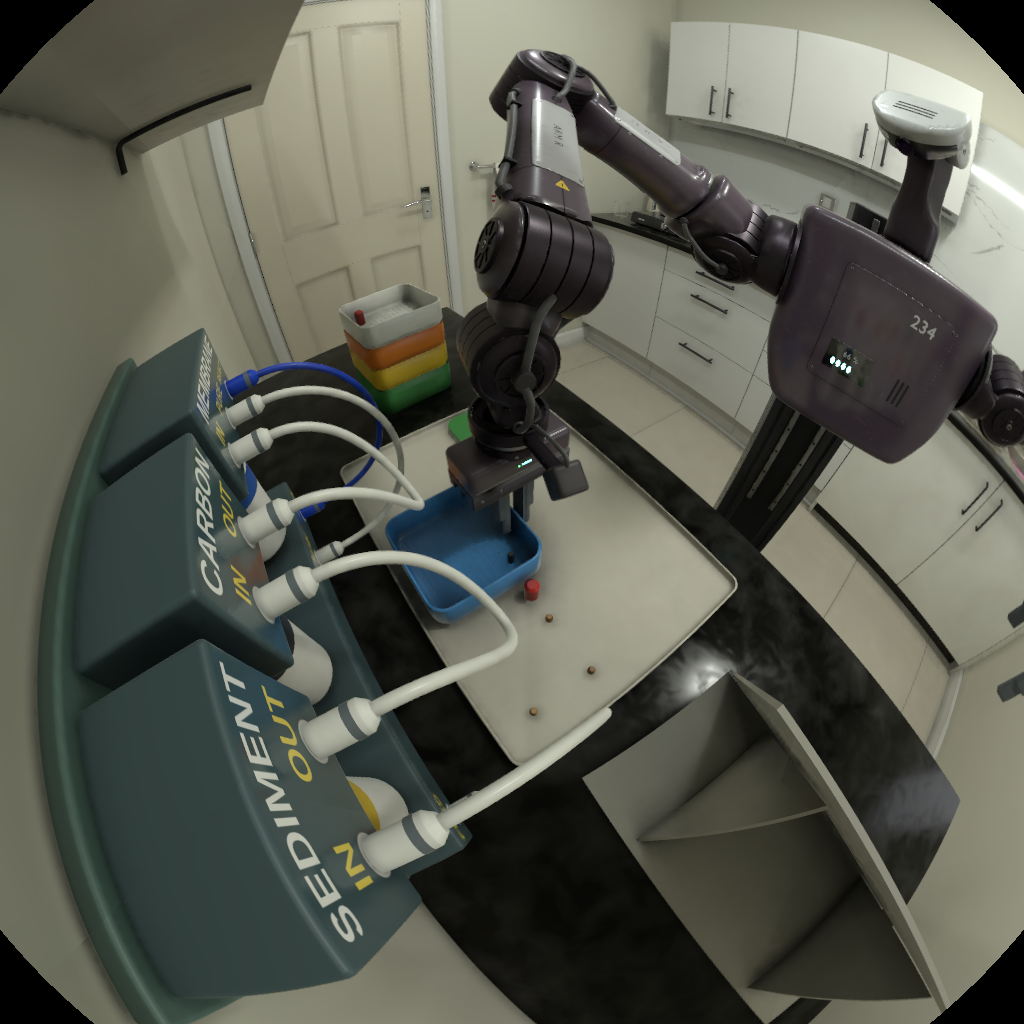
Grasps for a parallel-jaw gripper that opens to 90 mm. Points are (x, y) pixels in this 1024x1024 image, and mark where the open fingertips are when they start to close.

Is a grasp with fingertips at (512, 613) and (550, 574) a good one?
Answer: Yes

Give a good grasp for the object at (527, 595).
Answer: [[514, 592], [548, 594]]

